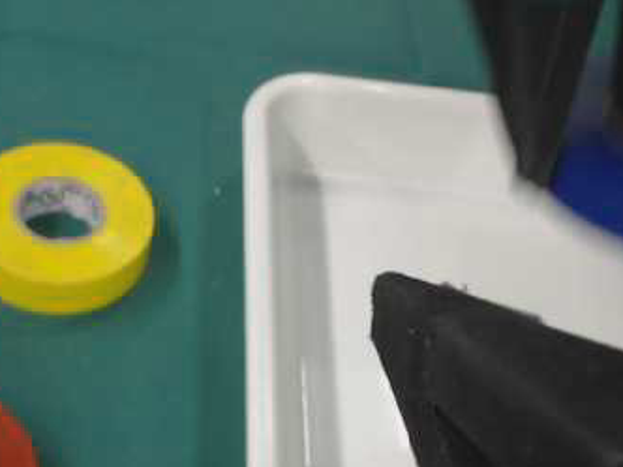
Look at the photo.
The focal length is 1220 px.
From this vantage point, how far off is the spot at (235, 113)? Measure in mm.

Approx. 535 mm

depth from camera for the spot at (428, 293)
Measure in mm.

Approx. 137 mm

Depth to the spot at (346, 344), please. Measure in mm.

Approx. 459 mm

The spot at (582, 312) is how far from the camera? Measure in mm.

Approx. 498 mm

